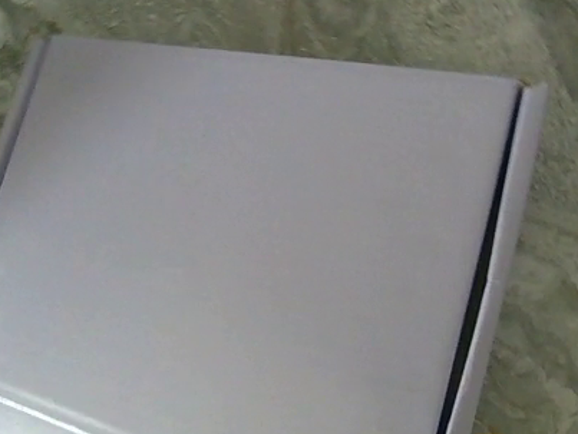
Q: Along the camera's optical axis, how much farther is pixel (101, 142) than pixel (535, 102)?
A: 57mm
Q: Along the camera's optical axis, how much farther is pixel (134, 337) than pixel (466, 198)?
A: 31mm
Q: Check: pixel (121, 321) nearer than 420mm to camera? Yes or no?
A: yes
